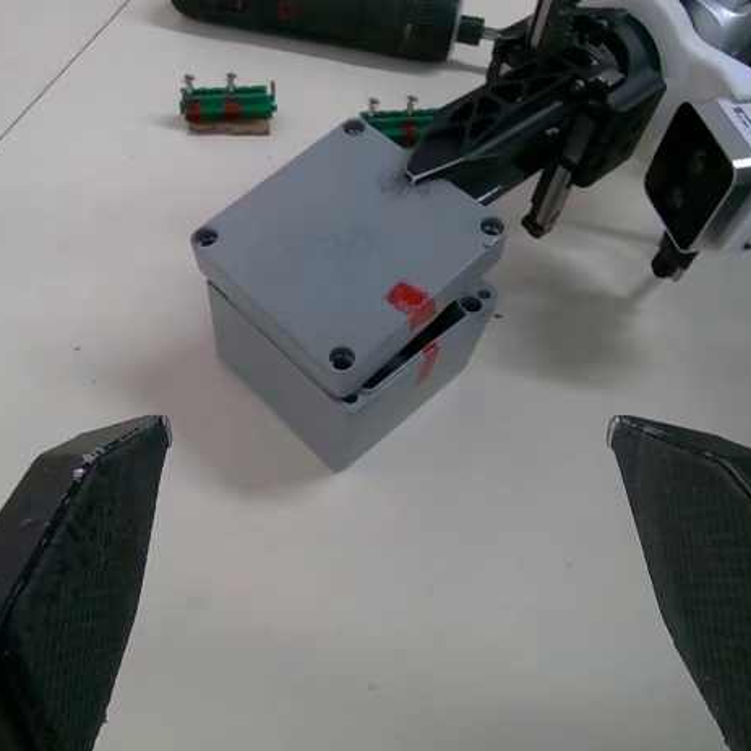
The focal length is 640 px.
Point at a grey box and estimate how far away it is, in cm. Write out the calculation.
Pixel: (334, 239)
Endpoints: (258, 326), (422, 184)
Span in the image = √((422 − 258)² + (326 − 184)²) = 217 px
Actual span ≈ 7.0 cm
Distance from the camera = focal length × actual span ÷ span in the image = 640 × 7.0 ÷ 217 = 20.6 cm
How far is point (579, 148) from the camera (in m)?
0.222
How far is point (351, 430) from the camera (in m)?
0.202
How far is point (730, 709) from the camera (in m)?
0.070
